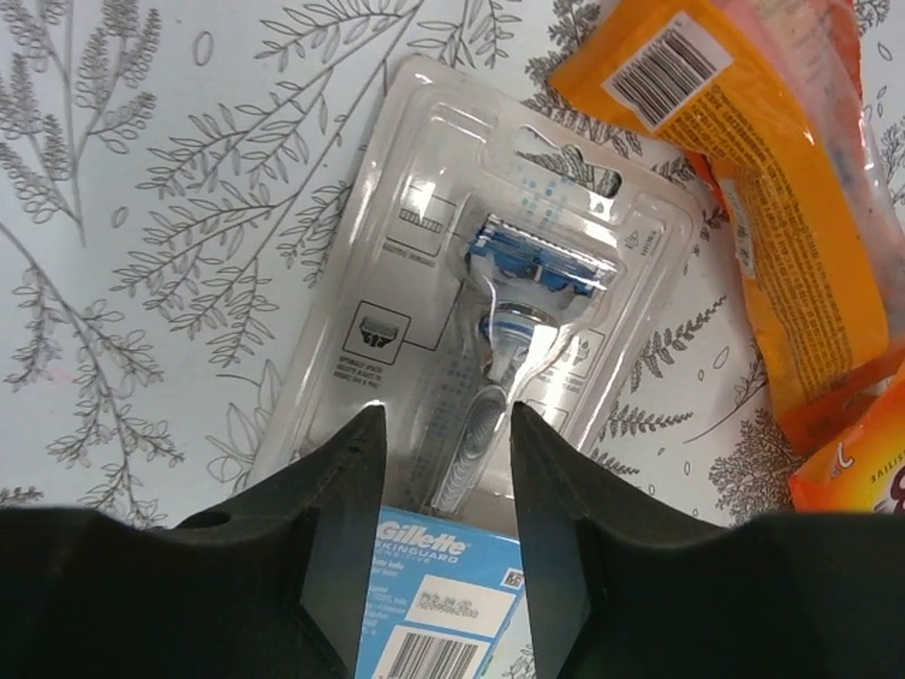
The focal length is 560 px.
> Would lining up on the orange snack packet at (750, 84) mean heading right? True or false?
True
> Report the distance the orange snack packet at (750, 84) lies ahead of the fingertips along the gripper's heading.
Around 5.2 centimeters
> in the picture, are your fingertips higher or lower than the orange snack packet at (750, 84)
Lower
